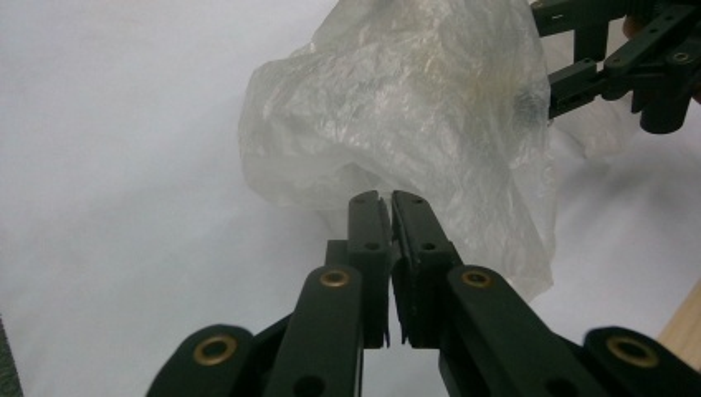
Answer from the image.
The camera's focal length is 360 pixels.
Which one is more distant from the lens: point (357,334) or point (88,138)? Answer: point (88,138)
Estimate the distance between the camera and point (225,277). Report lengths in mm. No need to be exact. Number only. Answer: 202
What's the distance to point (124,330) from the camera position (mm)? No need to be exact. Number only. Answer: 181
Is the distance from the camera to point (164,270) greater than the distance to point (349,268)? Reply YES or NO. Answer: YES
Estimate depth: point (200,219). Report lengths in mm. No need to be exact. Number only. Answer: 217
